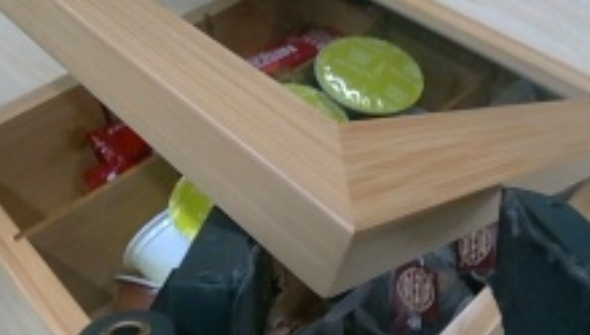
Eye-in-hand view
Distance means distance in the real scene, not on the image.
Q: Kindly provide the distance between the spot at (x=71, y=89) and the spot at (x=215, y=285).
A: 24.4 centimeters.
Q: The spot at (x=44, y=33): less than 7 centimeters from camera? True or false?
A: False.
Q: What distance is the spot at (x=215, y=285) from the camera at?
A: 7.1 centimeters.
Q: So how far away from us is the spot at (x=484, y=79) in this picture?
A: 27.5 centimeters.
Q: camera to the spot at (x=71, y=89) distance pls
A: 28.8 centimeters.
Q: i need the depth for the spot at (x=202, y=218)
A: 22.0 centimeters.
